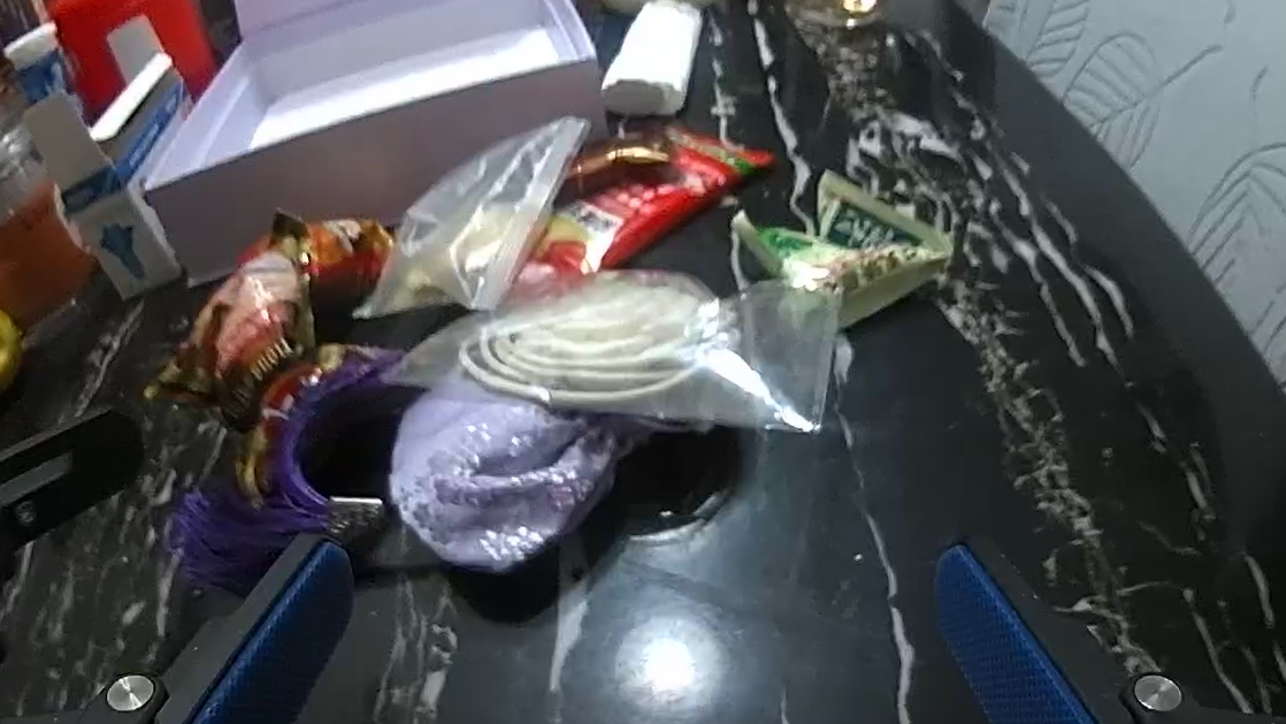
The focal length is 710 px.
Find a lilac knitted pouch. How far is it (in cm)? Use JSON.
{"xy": [499, 466], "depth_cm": 17.7}
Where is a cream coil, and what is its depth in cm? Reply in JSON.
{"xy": [614, 351], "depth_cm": 18.5}
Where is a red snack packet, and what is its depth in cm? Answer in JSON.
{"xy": [660, 202], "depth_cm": 28.8}
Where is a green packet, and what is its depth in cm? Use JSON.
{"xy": [840, 260], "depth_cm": 23.5}
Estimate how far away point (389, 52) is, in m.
0.459
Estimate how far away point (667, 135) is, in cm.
31.0
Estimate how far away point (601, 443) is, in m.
0.187
